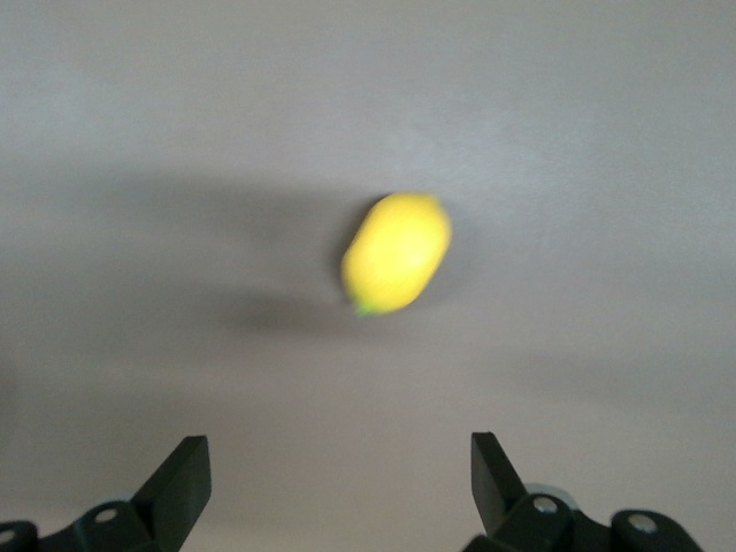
(1) Is the lemon at a distance of less than 5.9 centimeters from the tips of the gripper fingers?
Solution: No
